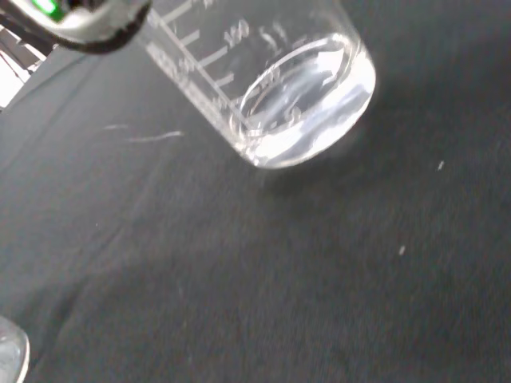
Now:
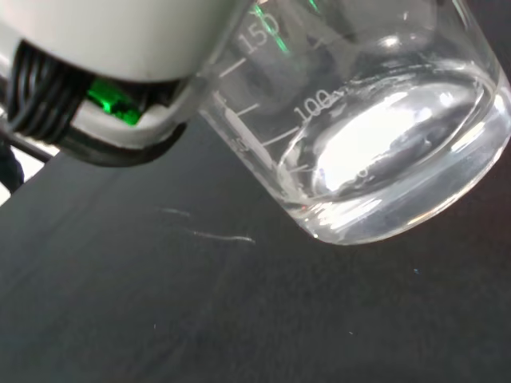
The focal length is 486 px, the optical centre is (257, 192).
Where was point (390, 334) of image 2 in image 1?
[293, 176]
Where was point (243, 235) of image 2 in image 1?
[173, 131]
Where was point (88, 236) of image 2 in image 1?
[36, 166]
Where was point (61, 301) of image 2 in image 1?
[13, 225]
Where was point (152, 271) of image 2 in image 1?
[94, 180]
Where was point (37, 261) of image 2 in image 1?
out of view
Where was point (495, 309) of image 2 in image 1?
[380, 134]
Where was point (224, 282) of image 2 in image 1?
[156, 173]
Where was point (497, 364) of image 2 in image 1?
[378, 176]
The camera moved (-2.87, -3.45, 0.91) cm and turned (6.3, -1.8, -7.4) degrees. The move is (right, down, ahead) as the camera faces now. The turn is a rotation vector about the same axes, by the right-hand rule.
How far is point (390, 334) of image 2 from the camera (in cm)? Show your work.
In image 1: (293, 176)
Lens distortion: small
Corrected for the turn = (293, 176) rotated by (-6.3, 1.8, 7.4) degrees = (307, 235)
Parallax in y = 235 - 334 = -99 px
Pixels from centre = 235 - 192 = 43 px
Depth = (focal length * move down - pixels from centre * move ahead) / parallax = (486 * (-3.45) - 43 * 0.91) / (-99) = (-1676.7 - 39.13) / (-99) = -1715.83 / (-99) = 17.3 cm
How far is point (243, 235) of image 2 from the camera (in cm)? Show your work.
In image 1: (173, 131)
Lens distortion: small
Corrected for the turn = (173, 131) rotated by (-6.3, 1.8, 7.4) degrees = (194, 176)
Parallax in y = 176 - 235 = -59 px
Pixels from centre = 176 - 192 = -16 px
Depth = (focal length * move down - pixels from centre * move ahead) / parallax = (486 * (-3.45) - (-16) * 0.91) / (-59) = (-1676.7 - (-14.56)) / (-59) = -1662.14 / (-59) = 28.2 cm
